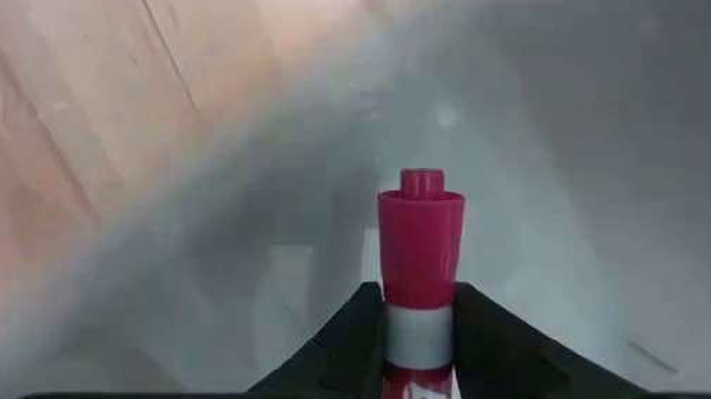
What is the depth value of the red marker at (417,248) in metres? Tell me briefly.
Maybe 0.089 meters.

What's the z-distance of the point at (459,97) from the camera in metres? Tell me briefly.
The point at (459,97) sits about 0.121 meters away.

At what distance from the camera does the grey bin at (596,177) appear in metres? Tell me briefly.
That's 0.142 meters.

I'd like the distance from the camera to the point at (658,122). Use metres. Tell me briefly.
About 0.142 meters from the camera.

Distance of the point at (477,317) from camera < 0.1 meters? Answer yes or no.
yes

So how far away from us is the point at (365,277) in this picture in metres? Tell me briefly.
Maybe 0.129 meters.

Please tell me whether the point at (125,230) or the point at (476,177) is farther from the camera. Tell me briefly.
The point at (476,177) is further.

